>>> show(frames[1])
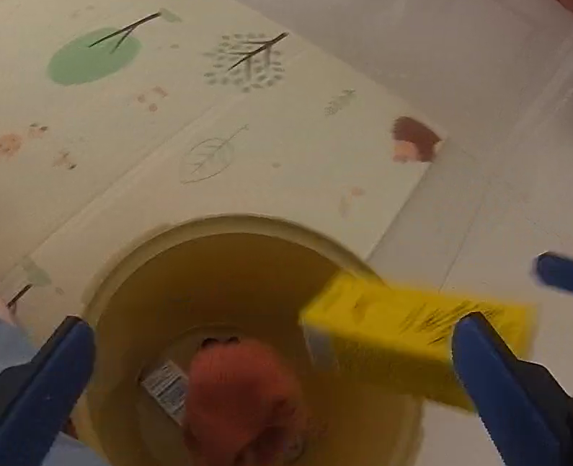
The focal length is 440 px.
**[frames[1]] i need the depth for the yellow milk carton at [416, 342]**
That's 14.9 centimetres.

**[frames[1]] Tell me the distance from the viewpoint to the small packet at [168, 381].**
Roughly 51.3 centimetres from the viewpoint.

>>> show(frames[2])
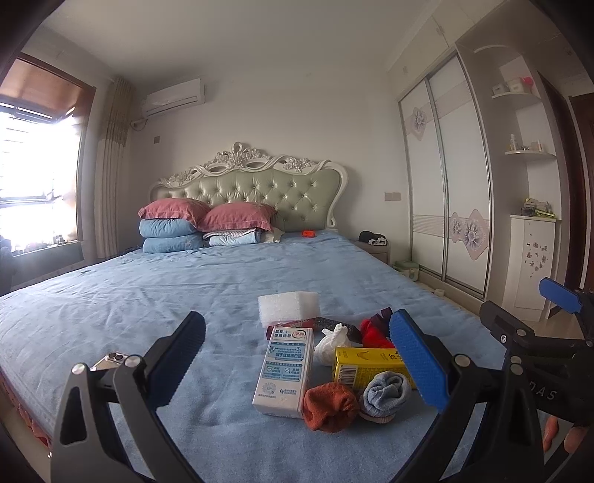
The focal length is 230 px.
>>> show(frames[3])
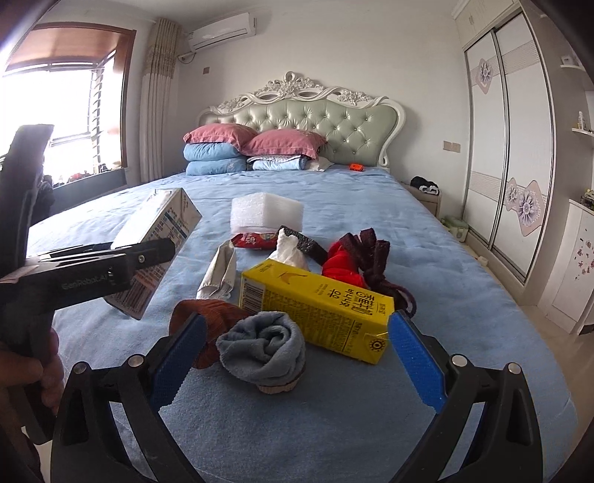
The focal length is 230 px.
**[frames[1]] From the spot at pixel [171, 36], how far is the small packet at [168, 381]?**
That's roughly 71.9 centimetres.

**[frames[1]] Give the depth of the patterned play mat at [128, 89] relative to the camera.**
The camera is 77.3 centimetres from the patterned play mat at [128, 89].

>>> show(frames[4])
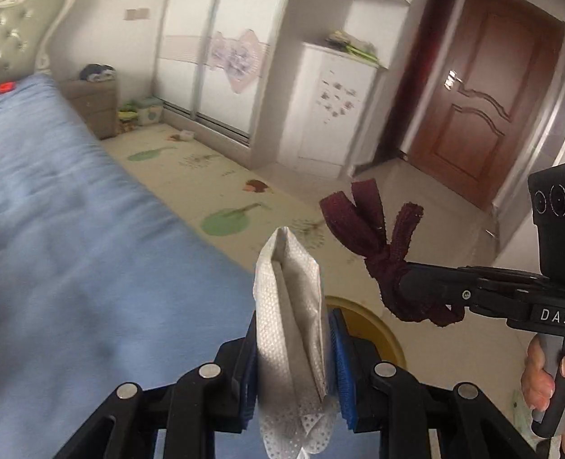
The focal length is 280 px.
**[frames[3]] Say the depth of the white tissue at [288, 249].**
Its depth is about 22.8 centimetres.

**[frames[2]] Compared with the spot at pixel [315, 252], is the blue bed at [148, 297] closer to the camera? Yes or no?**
Yes

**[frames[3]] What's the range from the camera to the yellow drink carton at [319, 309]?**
It's roughly 15.3 centimetres from the lens.

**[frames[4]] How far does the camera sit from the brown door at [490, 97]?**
Roughly 161.3 centimetres.

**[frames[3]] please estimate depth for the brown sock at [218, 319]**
Roughly 13.9 centimetres from the viewpoint.

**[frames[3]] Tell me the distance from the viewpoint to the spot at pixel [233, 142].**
Somewhere near 162.5 centimetres.

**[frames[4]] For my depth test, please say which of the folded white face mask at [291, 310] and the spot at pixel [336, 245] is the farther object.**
My answer is the spot at pixel [336, 245].

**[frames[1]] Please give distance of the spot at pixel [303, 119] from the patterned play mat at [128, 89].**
About 34.3 centimetres apart.

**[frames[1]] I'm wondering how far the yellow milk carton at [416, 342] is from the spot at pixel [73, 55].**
~89.8 centimetres

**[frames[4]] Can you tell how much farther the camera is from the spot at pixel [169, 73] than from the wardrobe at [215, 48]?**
My estimate is 32.0 centimetres.

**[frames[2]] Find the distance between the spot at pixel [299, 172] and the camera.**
The spot at pixel [299, 172] sits about 214.6 centimetres away.

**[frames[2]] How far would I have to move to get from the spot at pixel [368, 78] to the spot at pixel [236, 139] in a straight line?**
173.5 centimetres or so.

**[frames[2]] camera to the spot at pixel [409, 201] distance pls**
Depth: 228.9 centimetres.

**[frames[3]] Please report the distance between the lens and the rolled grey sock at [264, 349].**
It's about 11.7 centimetres away.

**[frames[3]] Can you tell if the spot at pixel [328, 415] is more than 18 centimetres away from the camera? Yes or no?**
No

